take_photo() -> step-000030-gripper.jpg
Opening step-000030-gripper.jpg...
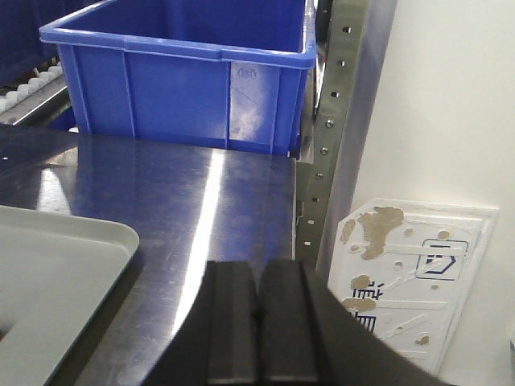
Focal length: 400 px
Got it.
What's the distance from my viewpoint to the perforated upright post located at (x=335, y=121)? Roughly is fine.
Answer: 27 in.
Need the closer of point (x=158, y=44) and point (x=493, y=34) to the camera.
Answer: Point (x=158, y=44).
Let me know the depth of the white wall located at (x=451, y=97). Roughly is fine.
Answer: 27 in.
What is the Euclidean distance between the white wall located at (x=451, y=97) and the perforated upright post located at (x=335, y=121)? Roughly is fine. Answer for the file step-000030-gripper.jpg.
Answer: 8 in.
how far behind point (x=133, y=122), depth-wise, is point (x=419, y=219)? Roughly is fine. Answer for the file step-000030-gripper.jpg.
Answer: 10 in.
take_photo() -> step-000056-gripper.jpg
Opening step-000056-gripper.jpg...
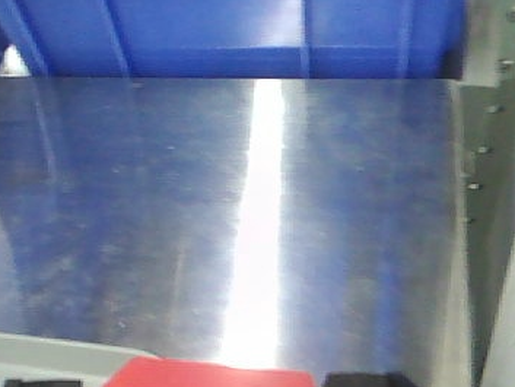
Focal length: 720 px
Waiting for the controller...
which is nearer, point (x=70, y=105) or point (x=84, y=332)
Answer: Point (x=84, y=332).
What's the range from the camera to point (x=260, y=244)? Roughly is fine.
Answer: 16 in.
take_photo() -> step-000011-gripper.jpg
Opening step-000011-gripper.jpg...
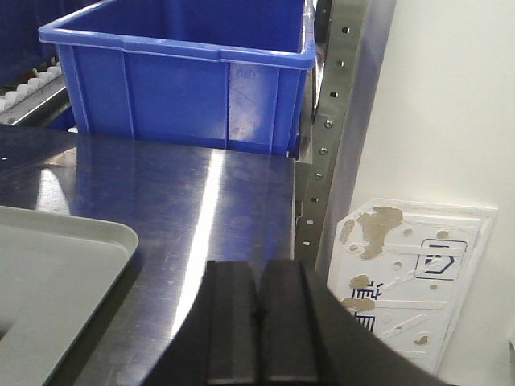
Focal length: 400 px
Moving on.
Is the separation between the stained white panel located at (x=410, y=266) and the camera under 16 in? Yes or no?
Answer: No.
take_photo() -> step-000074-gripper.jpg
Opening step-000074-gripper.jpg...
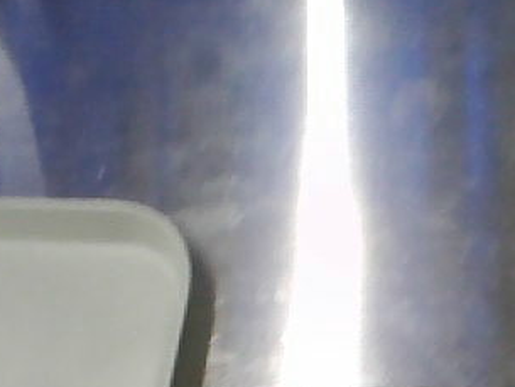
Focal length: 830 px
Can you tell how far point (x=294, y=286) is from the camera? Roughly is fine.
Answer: 11 in.
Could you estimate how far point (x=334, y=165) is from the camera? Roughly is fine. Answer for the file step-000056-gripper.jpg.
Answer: 18 in.
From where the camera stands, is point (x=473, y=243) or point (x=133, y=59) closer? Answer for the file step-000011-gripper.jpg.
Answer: Point (x=133, y=59).
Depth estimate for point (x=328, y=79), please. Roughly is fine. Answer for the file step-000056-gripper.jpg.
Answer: 20 in.
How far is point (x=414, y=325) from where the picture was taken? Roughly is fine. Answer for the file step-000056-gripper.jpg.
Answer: 14 in.
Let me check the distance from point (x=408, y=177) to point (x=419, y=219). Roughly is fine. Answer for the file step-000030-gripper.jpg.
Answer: 4 in.
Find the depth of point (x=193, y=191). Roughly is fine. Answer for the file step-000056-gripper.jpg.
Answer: 17 in.
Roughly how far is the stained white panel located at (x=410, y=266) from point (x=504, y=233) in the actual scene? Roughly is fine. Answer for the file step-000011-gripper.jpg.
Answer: 8 in.
